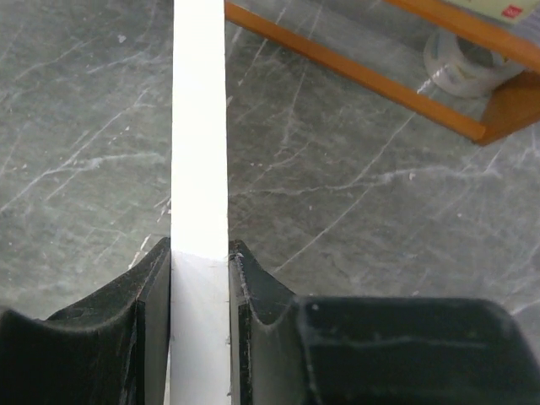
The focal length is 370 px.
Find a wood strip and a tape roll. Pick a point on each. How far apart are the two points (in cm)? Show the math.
Wood strip: pixel (439, 113), depth ≈ 47.3 cm
Tape roll: pixel (466, 78), depth ≈ 45.2 cm
Difference across the image ≈ 4.5 cm
Depth difference = 47.3 − 45.2 = 2.1 cm
Total distance = √(difference across the image² + depth difference²) = √(4.5² + 2.1²) = 5.0 cm
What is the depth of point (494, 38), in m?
0.338
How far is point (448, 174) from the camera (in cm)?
47.7
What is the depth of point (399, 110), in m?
0.494
